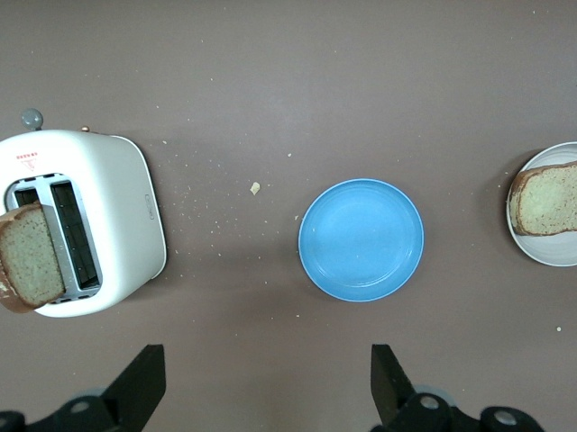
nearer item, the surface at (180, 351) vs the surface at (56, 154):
the surface at (56, 154)
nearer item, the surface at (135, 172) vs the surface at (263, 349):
the surface at (135, 172)
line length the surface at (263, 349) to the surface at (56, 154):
42.2 cm
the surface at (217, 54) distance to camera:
52.7 cm
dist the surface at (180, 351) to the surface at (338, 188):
38.4 cm
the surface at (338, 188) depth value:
54.7 cm
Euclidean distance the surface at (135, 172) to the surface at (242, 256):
20.5 cm
